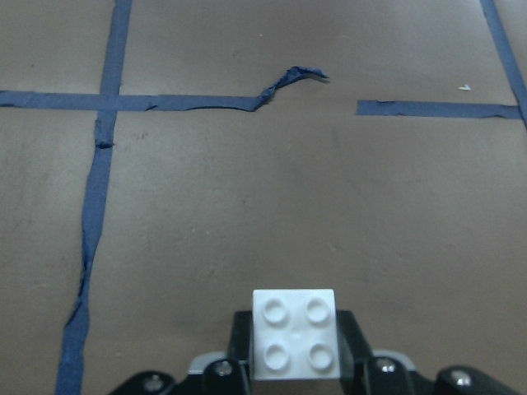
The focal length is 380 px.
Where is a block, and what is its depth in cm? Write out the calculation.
Pixel: (293, 320)
Edges: (295, 290), (297, 378)
Size in the image = sqrt((297 - 295)**2 + (378 - 290)**2) = 88 px
True size ~ 3.0 cm
Depth = focal length * true size / size in the image = 380 * 3.0 / 88 = 13.0 cm
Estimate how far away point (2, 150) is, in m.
0.187
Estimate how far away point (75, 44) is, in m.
0.215
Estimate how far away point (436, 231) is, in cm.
19.2
